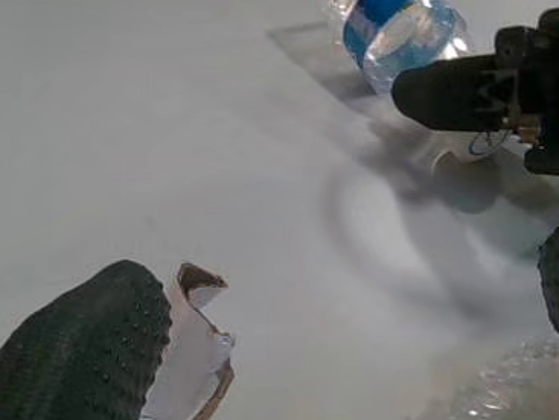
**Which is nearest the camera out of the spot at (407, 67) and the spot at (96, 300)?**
The spot at (96, 300)

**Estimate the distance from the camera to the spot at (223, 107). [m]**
0.322 m

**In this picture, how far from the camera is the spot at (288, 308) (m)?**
0.216 m

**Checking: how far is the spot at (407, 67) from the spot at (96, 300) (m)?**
0.235 m

